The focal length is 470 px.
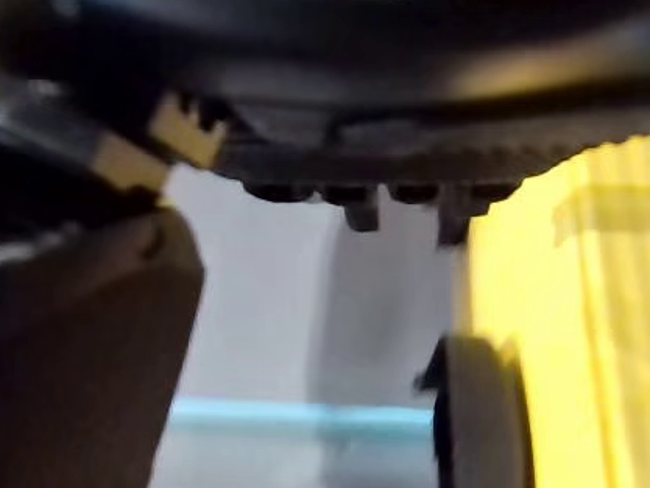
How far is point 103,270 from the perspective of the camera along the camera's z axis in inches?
2.12

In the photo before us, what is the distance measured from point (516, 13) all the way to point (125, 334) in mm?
55

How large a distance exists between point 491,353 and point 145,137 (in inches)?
9.28

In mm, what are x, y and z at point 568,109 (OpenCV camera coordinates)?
(26, -14, 52)

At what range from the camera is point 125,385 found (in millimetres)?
62

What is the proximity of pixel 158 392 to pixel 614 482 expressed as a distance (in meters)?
0.151

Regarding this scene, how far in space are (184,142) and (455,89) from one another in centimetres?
3.1

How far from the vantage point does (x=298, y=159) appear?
0.068 meters

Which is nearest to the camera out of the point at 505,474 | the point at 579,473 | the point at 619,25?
the point at 619,25

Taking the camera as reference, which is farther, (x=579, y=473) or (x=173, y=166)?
(x=579, y=473)

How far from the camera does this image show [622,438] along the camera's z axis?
146mm

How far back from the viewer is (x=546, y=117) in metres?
0.053

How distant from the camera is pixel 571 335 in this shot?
18.4 centimetres

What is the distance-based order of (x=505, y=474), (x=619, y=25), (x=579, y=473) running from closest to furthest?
(x=619, y=25), (x=579, y=473), (x=505, y=474)

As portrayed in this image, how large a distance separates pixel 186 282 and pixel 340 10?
0.040m

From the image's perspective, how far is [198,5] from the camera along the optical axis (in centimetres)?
4.5

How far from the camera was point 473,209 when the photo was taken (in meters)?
0.100

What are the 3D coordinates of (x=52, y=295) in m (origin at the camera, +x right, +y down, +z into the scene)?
(-0.027, 0.005, 0.048)

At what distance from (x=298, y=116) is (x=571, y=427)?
17.6 cm

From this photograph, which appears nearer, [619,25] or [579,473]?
[619,25]

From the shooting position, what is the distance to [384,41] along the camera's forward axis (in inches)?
1.83

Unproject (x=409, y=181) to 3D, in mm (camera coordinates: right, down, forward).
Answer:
(14, -10, 77)
